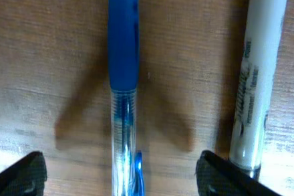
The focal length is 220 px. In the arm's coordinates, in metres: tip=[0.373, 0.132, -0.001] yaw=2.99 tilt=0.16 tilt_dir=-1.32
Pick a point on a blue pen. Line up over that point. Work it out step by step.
Blue pen: at (124, 52)
Where the gripper would land: (122, 162)
Error right in the image: about 0.001 m
Error up in the image: about 0.049 m
Image right, in the arm's axes = (cos(yaw), sin(yaw)) = (cos(2.99), sin(2.99)) = (-0.989, 0.151)
Image up, in the arm's axes = (-sin(yaw), cos(yaw)) = (-0.151, -0.989)
Move = error right * image right + error up * image up = 0.001 * (-0.989, 0.151) + 0.049 * (-0.151, -0.989) = (-0.008, -0.048) m
Target = tip + move = (0.373, 0.132) + (-0.008, -0.048) = (0.365, 0.084) m
Distance to move = sqrt((-0.008)^2 + (-0.048)^2) = 0.049 m
Already lined up (within 0.02 m)? 0.049 >= 0.02, so no
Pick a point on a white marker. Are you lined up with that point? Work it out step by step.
White marker: at (261, 65)
Where the gripper would land: (122, 162)
Error right in the image: about 0.051 m
Error up in the image: about 0.045 m
Image right, in the arm's axes = (cos(yaw), sin(yaw)) = (cos(2.99), sin(2.99)) = (-0.989, 0.151)
Image up, in the arm's axes = (-sin(yaw), cos(yaw)) = (-0.151, -0.989)
Move = error right * image right + error up * image up = 0.051 * (-0.989, 0.151) + 0.045 * (-0.151, -0.989) = (-0.057, -0.037) m
Target = tip + move = (0.373, 0.132) + (-0.057, -0.037) = (0.316, 0.095) m
Distance to move = sqrt((-0.057)^2 + (-0.037)^2) = 0.068 m
Lined up (within 0.02 m)? 0.068 >= 0.02, so no
